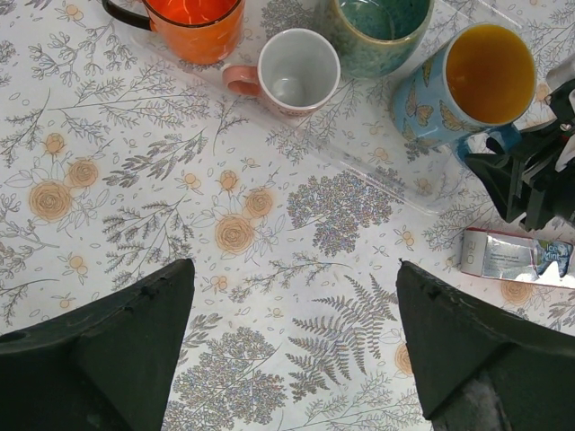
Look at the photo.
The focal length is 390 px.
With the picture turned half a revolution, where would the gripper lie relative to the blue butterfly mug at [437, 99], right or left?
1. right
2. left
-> 1
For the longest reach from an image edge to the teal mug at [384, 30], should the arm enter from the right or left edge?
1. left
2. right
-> 1
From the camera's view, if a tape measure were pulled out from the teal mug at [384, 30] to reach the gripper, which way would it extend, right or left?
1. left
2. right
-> 1
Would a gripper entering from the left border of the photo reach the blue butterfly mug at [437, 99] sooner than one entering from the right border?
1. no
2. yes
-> 1
